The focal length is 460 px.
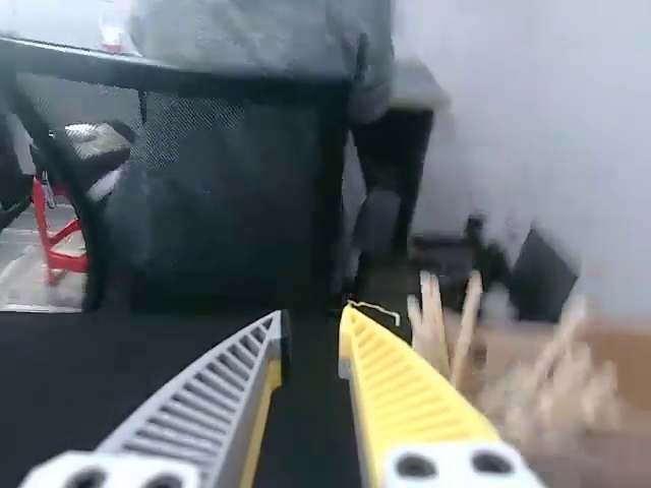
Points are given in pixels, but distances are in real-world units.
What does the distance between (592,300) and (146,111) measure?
99.5 cm

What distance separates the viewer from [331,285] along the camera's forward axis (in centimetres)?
70.1

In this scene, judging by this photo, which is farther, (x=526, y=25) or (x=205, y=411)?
(x=526, y=25)

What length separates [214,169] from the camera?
1.898 feet

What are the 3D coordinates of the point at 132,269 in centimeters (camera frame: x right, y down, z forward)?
(-27.3, 4.7, 69.8)

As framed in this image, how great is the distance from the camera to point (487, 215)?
1.530m

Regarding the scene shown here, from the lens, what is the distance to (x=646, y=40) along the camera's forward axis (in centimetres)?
85.7

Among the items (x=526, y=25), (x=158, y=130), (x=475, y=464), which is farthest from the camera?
(x=526, y=25)

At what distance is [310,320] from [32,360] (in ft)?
0.856

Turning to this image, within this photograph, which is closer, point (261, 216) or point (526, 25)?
point (261, 216)

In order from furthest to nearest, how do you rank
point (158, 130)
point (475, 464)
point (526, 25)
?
point (526, 25) → point (158, 130) → point (475, 464)

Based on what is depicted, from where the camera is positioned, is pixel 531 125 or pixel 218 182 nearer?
pixel 218 182

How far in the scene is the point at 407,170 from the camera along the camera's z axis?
1.514 m

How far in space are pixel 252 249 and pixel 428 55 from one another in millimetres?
999

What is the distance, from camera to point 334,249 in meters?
0.665

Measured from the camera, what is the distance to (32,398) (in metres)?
0.389

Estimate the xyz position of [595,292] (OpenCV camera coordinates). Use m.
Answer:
(0.623, 0.119, 1.028)

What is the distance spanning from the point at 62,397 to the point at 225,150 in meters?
0.313

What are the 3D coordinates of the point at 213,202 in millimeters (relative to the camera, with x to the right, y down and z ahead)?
(-134, -47, 609)

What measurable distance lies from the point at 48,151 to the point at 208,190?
19.4 cm

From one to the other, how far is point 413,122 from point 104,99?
1.067 m

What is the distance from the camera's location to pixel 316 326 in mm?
471

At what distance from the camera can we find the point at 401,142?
4.803 feet
